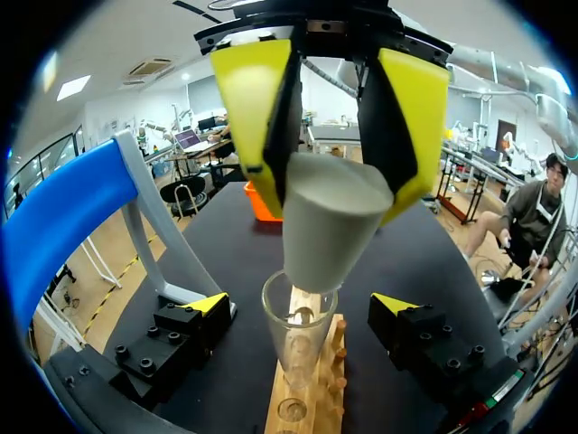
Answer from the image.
Looking through the camera, the spot at (x=158, y=168) is about 12.2 feet away.
Looking through the camera, the spot at (x=186, y=152) is about 5.3 feet away.
Looking through the camera, the spot at (x=233, y=358) is about 0.6 feet away.
Looking through the camera, the spot at (x=177, y=128) is about 7.4 feet away.
Looking through the camera, the spot at (x=244, y=281) is about 1.0 feet away.
Looking through the camera, the spot at (x=205, y=172) is about 8.1 feet away.
From the viewpoint of this photo, the spot at (x=329, y=112) is 13.9 feet away.
